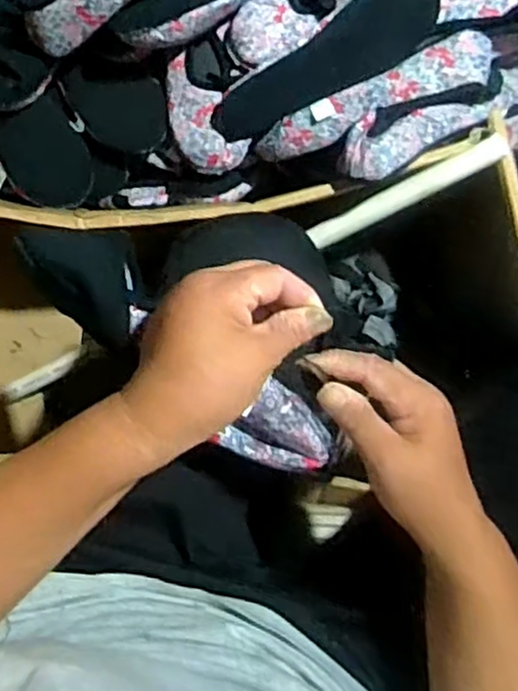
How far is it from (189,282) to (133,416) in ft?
0.249

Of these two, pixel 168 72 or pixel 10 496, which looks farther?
pixel 168 72

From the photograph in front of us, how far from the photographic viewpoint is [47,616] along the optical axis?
484 mm

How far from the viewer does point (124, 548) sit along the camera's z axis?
0.509 meters

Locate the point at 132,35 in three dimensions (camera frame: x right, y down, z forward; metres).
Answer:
(-0.129, -0.314, 0.664)

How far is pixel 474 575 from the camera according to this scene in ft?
1.450

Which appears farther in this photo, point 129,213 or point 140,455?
point 129,213

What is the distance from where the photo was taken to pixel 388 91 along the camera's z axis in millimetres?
681

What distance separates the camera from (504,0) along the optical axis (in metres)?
0.720

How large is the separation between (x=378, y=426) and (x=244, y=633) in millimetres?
153

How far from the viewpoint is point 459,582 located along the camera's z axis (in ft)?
1.454

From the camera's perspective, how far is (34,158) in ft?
2.497

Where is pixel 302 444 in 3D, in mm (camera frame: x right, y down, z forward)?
(26, 56, 457)

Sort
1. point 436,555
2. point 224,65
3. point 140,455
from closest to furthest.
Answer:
1. point 140,455
2. point 436,555
3. point 224,65

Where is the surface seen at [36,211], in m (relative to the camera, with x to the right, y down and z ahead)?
(-0.222, -0.135, 0.685)

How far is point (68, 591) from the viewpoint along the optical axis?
1.637ft

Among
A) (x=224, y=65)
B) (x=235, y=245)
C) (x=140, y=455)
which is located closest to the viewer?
(x=140, y=455)

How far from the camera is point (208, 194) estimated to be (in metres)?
0.767

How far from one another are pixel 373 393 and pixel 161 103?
0.471 m

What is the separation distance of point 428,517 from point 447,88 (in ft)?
1.408

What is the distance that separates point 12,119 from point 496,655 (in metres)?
0.661

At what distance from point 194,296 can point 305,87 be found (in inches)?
16.62

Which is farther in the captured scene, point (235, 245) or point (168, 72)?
point (168, 72)
